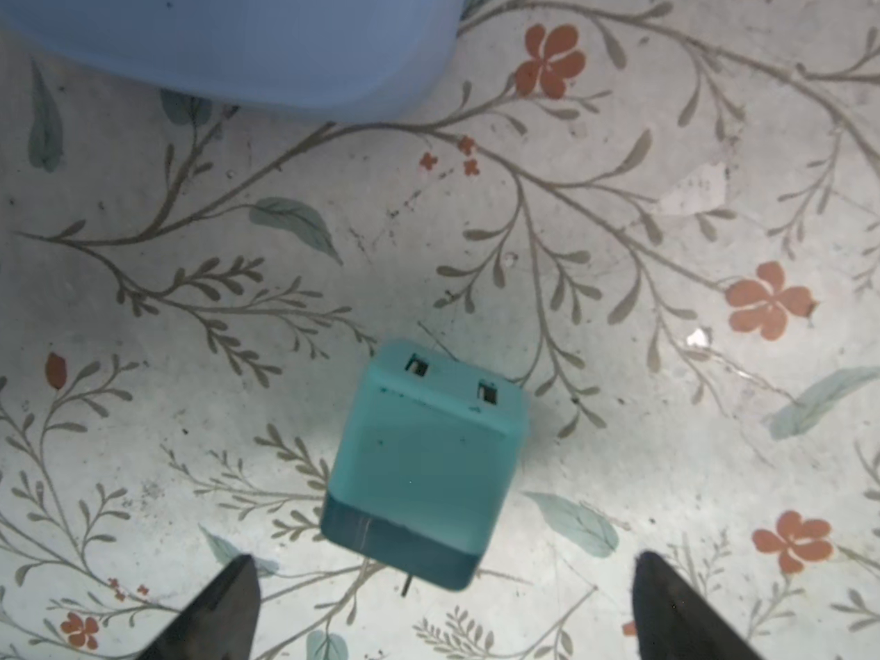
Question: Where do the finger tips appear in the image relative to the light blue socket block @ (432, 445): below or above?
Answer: In the image, the finger tips are below the light blue socket block @ (432, 445).

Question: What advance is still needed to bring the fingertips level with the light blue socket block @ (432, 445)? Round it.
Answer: Around 0.02 metres to go.

